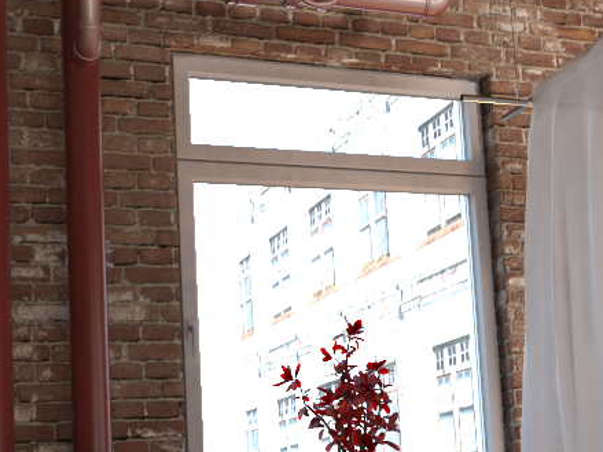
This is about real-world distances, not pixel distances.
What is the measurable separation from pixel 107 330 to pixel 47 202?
54 cm

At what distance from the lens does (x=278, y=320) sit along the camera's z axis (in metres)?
4.48

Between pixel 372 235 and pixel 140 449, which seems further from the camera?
pixel 372 235

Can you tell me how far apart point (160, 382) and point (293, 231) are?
79 cm

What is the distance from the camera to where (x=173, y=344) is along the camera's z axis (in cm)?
424

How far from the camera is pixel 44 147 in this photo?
4265 millimetres

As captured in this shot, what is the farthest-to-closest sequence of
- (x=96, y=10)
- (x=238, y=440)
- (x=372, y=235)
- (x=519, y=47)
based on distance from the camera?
1. (x=519, y=47)
2. (x=372, y=235)
3. (x=238, y=440)
4. (x=96, y=10)

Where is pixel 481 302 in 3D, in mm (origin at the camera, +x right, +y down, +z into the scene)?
(713, 303, 4753)

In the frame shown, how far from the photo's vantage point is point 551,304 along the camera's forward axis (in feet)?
10.3

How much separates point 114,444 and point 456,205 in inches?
65.3

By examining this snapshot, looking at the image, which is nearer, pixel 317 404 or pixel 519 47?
pixel 317 404

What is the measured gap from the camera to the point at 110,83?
439 cm

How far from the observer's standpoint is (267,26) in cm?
464

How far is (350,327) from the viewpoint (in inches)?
169

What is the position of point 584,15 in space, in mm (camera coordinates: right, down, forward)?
(1194, -889, 5137)

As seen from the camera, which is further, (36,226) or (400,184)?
(400,184)

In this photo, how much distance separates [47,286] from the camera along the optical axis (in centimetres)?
415

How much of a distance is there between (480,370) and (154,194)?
1.43 metres

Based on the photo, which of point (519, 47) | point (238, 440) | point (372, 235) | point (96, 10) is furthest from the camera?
point (519, 47)

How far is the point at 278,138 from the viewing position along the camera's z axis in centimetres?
465

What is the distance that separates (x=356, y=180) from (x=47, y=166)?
45.4 inches

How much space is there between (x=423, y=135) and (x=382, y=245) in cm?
50

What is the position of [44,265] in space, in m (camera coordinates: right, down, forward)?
(-0.85, 0.14, 4.17)
